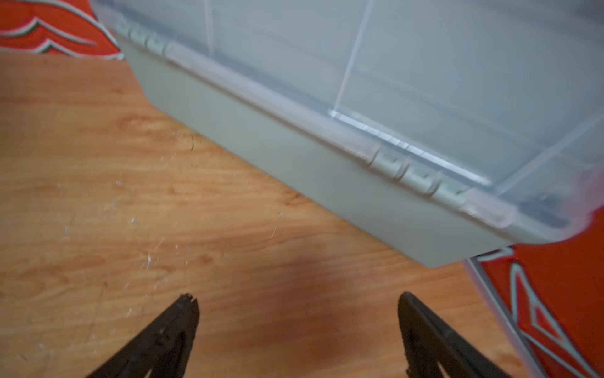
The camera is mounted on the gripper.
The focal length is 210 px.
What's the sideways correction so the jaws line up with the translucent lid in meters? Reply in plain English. The horizontal offset in the image from the tool tip to the translucent lid is 0.090 meters to the right.
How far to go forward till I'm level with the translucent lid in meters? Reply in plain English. Projected onto the approach axis, the distance from the fingertips to the translucent lid comes to 0.059 meters.
